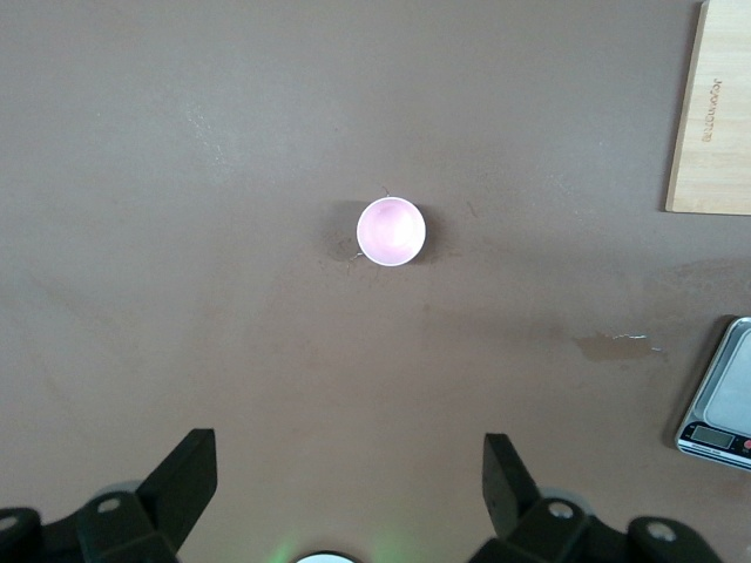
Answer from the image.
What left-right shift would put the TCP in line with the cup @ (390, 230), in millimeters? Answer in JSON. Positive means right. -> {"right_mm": 23}
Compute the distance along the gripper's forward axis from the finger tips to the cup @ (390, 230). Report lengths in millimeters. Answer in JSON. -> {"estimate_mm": 403}
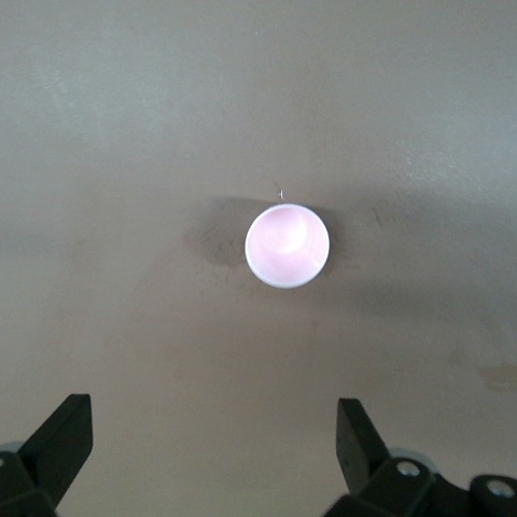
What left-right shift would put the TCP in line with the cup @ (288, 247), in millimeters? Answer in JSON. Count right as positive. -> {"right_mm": 58}
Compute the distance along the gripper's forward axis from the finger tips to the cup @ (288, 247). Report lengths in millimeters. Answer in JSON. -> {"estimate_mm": 272}
